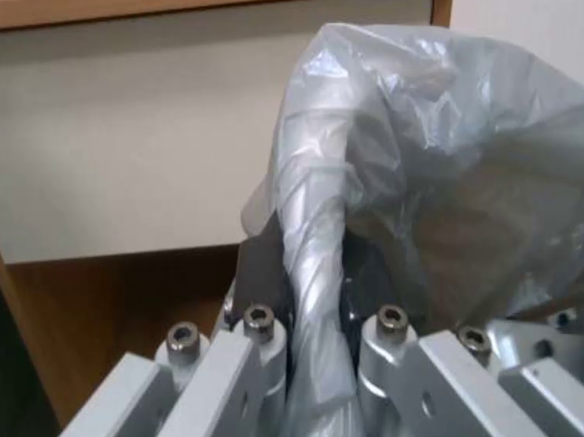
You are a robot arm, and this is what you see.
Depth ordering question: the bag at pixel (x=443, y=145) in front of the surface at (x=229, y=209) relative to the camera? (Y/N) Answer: Y
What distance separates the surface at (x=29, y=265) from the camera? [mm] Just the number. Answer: 354
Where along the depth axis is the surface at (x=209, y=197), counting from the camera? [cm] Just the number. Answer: 29.3
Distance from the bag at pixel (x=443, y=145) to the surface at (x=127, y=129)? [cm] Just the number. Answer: 22.1
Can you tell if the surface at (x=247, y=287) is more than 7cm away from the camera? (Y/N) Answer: Y
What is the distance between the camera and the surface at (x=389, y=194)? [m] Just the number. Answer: 0.143
